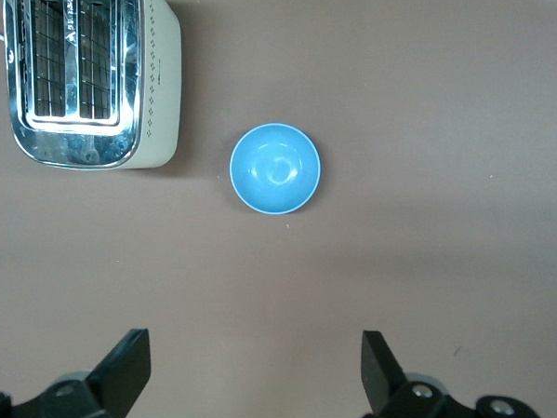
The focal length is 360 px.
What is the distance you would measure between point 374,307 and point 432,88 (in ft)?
1.219

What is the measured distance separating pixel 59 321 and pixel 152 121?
42.2 cm

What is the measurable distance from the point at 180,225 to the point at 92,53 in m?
0.281

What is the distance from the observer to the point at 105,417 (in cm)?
8.9

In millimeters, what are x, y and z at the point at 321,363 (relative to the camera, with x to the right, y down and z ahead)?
(75, 273, 630)

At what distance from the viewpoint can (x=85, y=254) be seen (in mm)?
610

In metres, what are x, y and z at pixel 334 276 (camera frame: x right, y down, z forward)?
(0.095, 0.114, 0.611)

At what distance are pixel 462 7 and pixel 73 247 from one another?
29.04 inches

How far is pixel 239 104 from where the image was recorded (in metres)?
0.581

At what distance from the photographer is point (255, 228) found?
0.604 metres

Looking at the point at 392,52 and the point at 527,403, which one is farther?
the point at 527,403

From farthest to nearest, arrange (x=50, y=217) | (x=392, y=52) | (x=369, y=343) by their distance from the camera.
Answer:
(x=50, y=217)
(x=392, y=52)
(x=369, y=343)

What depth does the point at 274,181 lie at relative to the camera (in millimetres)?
577

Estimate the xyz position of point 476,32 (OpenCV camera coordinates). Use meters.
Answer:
(0.308, -0.275, 0.562)

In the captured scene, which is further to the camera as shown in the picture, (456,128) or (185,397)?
(185,397)

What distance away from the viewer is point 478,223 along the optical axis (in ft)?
1.962

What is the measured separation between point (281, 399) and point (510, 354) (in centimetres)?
41.4

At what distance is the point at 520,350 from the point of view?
624mm

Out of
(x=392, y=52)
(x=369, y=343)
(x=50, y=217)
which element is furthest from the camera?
(x=50, y=217)

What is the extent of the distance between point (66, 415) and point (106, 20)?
47.9 cm

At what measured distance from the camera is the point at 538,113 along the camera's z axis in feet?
1.889

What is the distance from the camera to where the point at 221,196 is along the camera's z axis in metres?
0.599

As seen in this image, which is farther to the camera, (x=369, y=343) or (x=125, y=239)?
(x=125, y=239)
